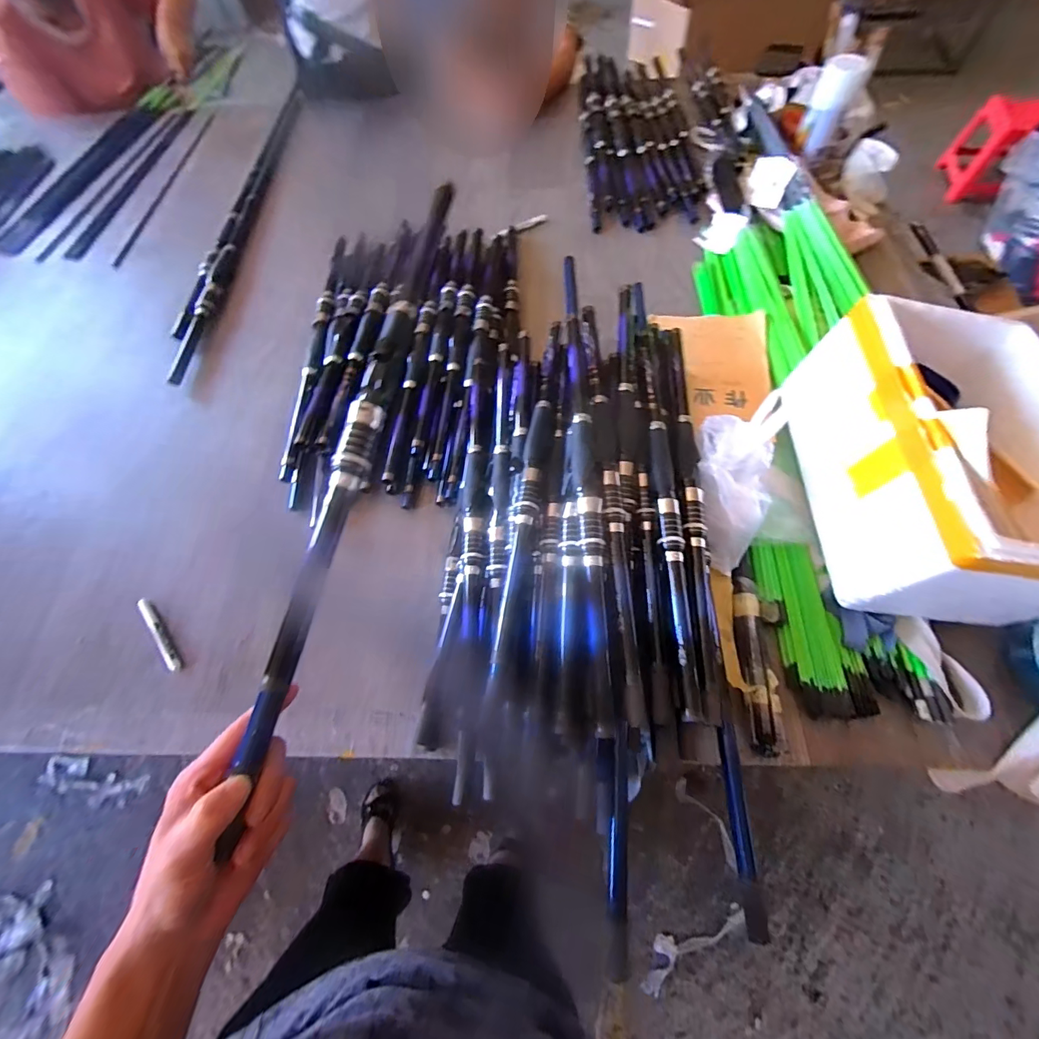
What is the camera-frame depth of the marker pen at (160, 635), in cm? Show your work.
Opposite edges: (143, 598), (179, 672)
True size parallel to the image plane ~ 11.0 cm
Apparent size = sqrt((179 - 143)**2 + (672 - 598)**2) = 82 px
Focal length ~ 450 px
Depth = focal length * true size / apparent size = 450 * 11.0 / 82 = 60.4 cm
